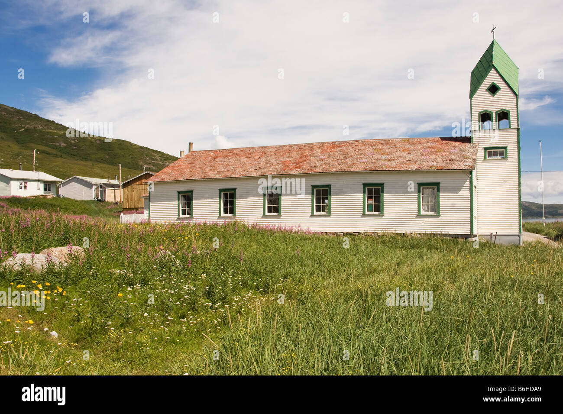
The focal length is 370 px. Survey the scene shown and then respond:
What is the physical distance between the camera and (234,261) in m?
9.92

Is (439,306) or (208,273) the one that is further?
(208,273)

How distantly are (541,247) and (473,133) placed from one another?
10681mm

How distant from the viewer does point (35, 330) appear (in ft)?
18.4

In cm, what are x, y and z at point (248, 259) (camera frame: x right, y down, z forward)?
(-91, 145, 1032)

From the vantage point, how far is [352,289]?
23.3ft

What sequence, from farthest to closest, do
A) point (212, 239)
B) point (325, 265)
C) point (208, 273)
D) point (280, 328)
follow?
point (212, 239)
point (325, 265)
point (208, 273)
point (280, 328)

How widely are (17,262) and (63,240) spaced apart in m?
2.64

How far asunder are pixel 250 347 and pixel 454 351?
2.22 meters

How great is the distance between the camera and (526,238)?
25.2m

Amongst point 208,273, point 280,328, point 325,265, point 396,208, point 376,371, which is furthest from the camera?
point 396,208

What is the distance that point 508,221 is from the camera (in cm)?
2189

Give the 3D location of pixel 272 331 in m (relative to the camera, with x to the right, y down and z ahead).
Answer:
(-0.11, 1.54, 4.64)

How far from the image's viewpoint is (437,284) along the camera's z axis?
749 centimetres

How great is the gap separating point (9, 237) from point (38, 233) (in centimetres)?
71

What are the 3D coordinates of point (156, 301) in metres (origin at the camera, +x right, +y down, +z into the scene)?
(-2.37, 1.78, 7.09)

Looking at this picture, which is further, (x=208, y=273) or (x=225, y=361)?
(x=208, y=273)

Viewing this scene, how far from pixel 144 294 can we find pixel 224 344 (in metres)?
3.55

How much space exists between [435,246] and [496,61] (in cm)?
1441

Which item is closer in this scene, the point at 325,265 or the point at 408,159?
the point at 325,265

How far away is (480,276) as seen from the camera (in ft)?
26.7

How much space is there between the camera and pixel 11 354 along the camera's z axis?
15.0 ft

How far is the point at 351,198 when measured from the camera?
21.8 meters
